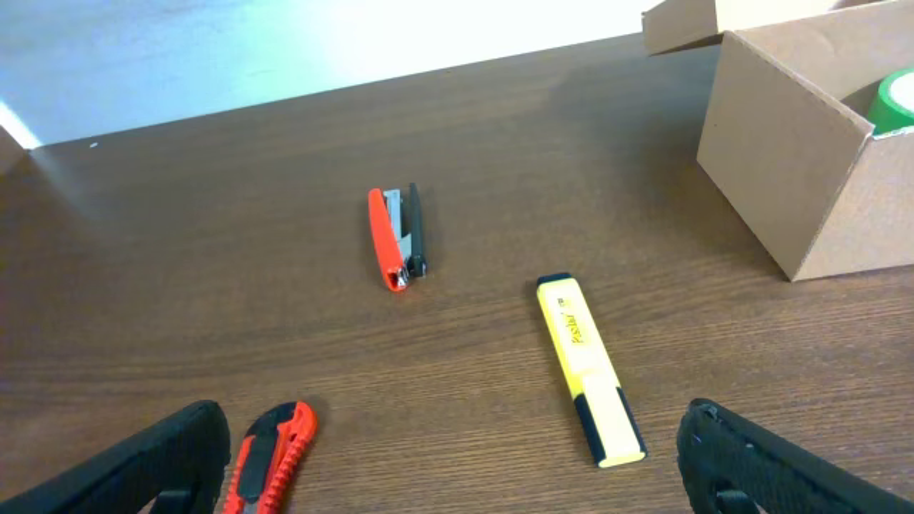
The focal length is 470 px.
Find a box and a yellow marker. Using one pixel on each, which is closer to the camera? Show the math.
Box: at (814, 179), depth ≈ 23.9 cm
Yellow marker: at (610, 429), depth ≈ 21.5 cm
Compare the depths: 21.5 < 23.9
Answer: yellow marker
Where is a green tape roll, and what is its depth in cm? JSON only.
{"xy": [890, 114], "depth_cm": 29.8}
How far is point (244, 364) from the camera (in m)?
0.29
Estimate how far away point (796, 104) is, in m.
0.24
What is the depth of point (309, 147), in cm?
48.6
